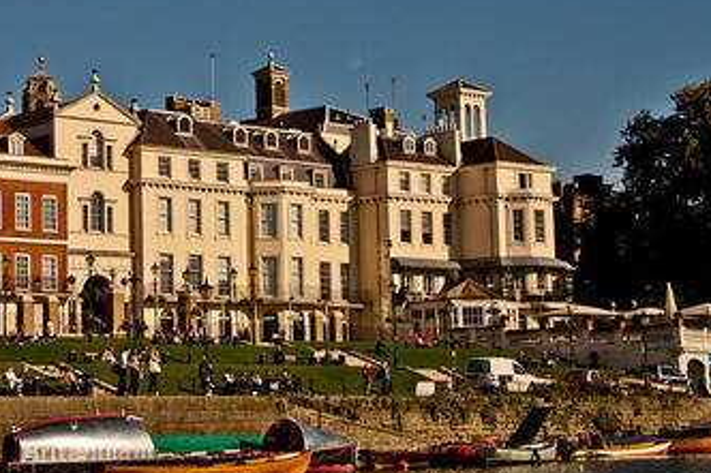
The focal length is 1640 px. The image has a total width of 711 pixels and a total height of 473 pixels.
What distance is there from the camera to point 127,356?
186 feet

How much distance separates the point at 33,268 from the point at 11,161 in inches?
206

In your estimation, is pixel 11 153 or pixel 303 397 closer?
pixel 303 397

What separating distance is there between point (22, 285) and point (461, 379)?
73.3ft

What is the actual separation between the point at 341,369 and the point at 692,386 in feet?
64.5

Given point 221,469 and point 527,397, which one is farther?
point 527,397

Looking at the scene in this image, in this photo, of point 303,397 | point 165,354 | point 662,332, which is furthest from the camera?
point 662,332

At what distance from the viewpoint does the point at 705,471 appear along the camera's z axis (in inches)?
2092

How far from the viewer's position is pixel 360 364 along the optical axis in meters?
71.4

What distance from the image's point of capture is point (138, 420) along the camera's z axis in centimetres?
4636

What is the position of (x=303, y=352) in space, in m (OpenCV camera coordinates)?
(-2.42, 5.30, 75.52)

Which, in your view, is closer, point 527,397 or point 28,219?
point 527,397

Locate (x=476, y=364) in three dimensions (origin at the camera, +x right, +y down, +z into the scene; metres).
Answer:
(4.95, 5.26, 68.11)

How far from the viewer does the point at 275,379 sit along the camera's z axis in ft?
192

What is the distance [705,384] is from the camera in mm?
79884

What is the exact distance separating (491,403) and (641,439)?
564cm

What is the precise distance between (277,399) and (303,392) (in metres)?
3.55

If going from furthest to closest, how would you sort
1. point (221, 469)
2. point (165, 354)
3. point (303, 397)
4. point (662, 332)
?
point (662, 332), point (165, 354), point (303, 397), point (221, 469)

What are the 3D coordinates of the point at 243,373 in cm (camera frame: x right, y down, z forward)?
(-416, 507, 6075)

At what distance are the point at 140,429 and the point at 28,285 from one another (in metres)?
33.1

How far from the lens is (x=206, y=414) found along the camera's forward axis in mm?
52337

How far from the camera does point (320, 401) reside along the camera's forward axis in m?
56.7

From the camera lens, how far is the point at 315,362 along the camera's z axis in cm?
7087
